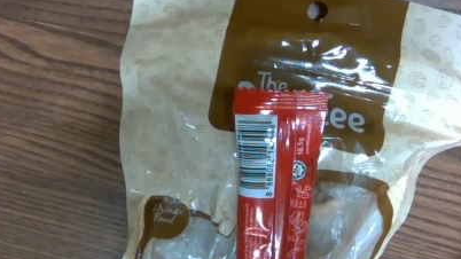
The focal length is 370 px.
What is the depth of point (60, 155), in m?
0.19
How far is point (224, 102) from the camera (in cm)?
14.9
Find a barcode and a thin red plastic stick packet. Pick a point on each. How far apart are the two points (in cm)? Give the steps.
Barcode: at (256, 125), depth ≈ 13.8 cm
Thin red plastic stick packet: at (279, 116), depth ≈ 13.7 cm
Difference in the image plane ≈ 0.9 cm
Depth difference = 13.8 - 13.7 = 0.1 cm
Total distance = √(difference in the image plane² + depth difference²) = √(0.9² + 0.1²) = 0.9 cm
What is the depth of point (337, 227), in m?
0.16
